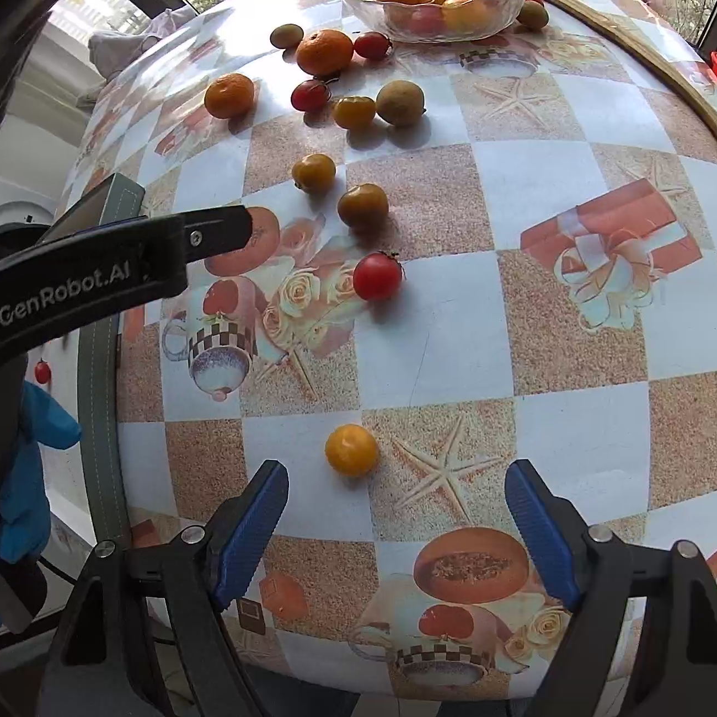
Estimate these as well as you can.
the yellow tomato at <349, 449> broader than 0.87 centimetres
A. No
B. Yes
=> B.
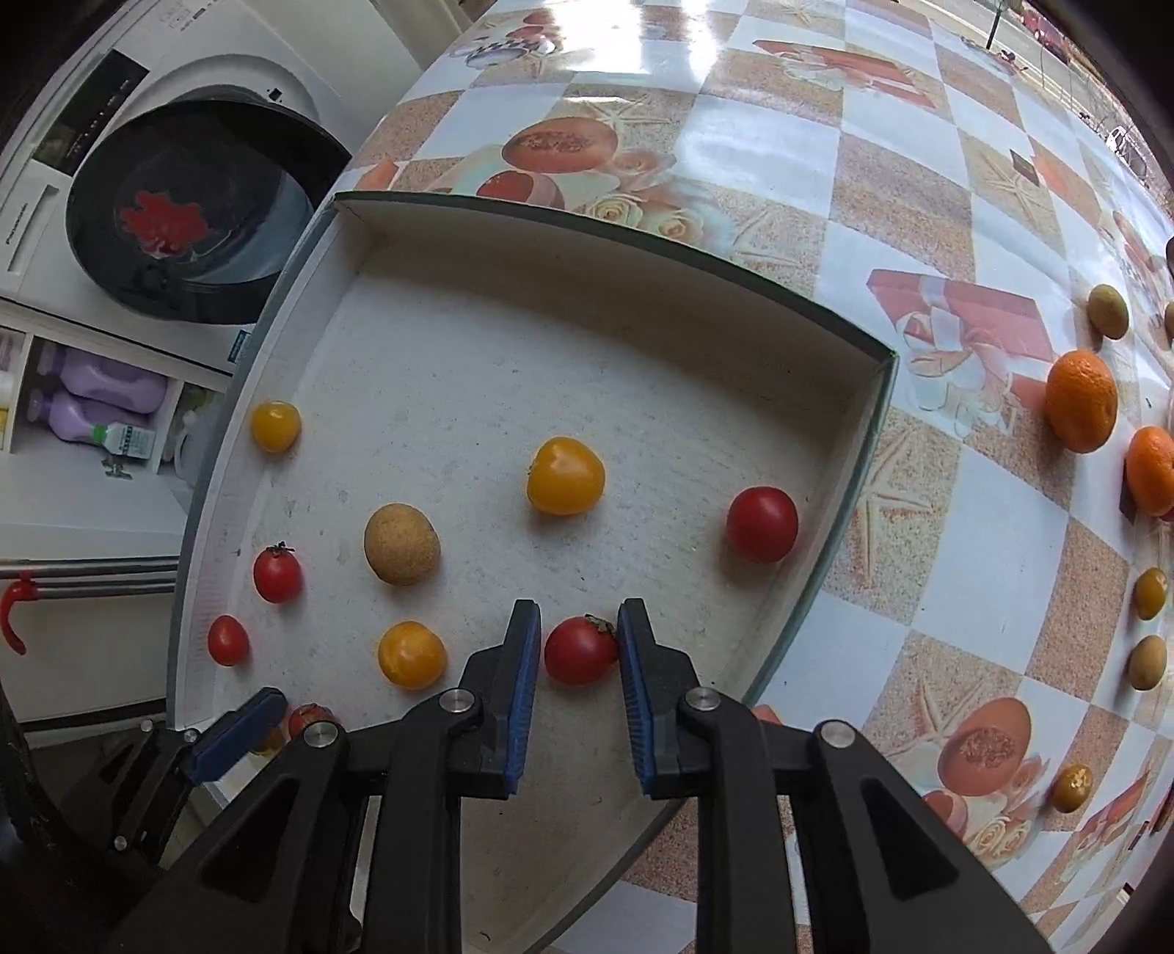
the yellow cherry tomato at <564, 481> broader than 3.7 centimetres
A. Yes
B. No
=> B.
